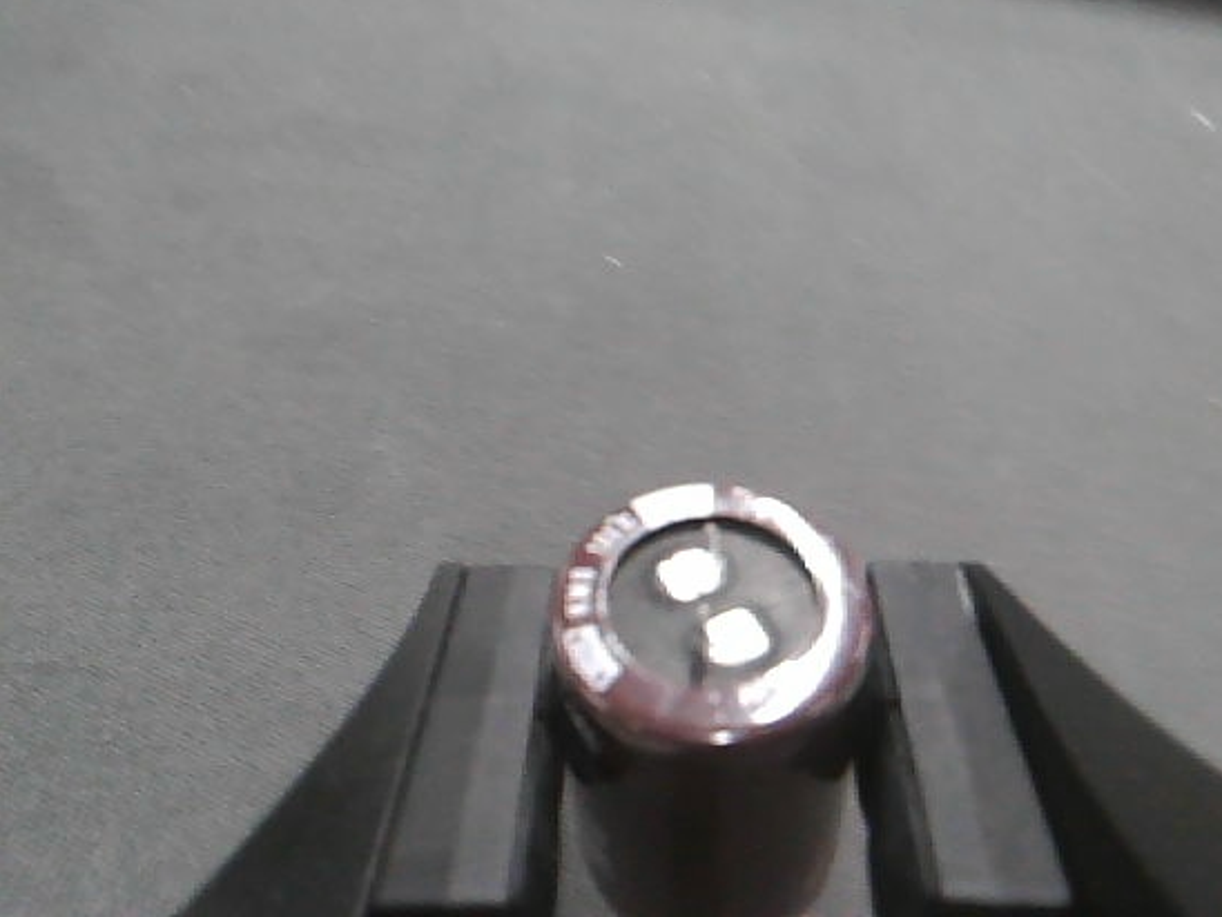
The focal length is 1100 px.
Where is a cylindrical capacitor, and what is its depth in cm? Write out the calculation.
Location: (712, 621)
Endpoints: (565, 700), (852, 700)
Size in pixels = 852 − 565 = 287 px
Physical size ≈ 2.5 cm
Depth = focal length × physical size ÷ size in pixels = 1100 × 2.5 ÷ 287 = 9.6 cm
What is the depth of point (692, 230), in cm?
48.7
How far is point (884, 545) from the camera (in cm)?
36.0
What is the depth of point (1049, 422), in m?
0.41
